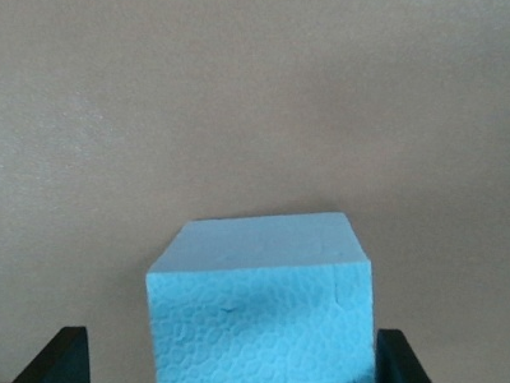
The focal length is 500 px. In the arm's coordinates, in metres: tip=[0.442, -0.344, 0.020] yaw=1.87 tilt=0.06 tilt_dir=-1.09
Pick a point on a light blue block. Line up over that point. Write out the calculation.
Light blue block: at (260, 301)
Spot straight below the gripper: (231, 357)
Offset right in the image ~ 0.012 m
Offset up in the image ~ 0.032 m
Image right, in the arm's axes = (cos(yaw), sin(yaw)) = (cos(1.87), sin(1.87)) = (-0.295, 0.956)
Image up, in the arm's axes = (-sin(yaw), cos(yaw)) = (-0.956, -0.295)
Move = offset right * image right + offset up * image up = 0.012 * (-0.295, 0.956) + 0.032 * (-0.956, -0.295) = (-0.034, 0.002) m
Goal = tip + move = (0.442, -0.344) + (-0.034, 0.002) = (0.408, -0.342) m
Distance to move = sqrt((-0.034)**2 + 0.002**2) = 0.034 m
Lined up already (within 0.02 m)? 0.034 >= 0.02, so no
